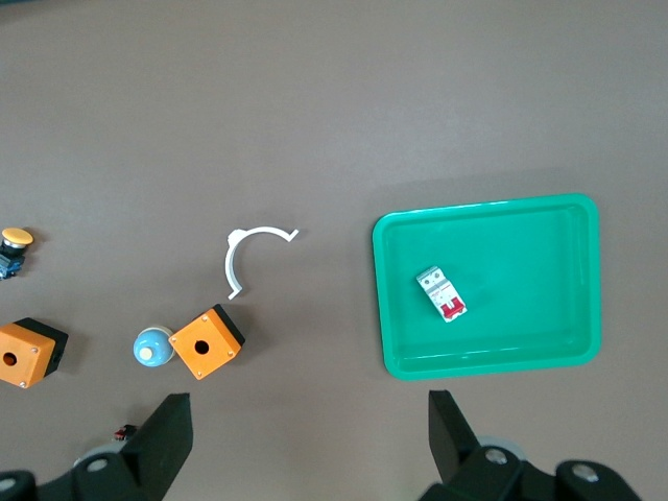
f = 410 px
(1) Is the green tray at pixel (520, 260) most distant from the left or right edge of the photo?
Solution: Left
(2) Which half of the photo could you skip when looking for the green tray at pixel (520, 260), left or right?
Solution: Left
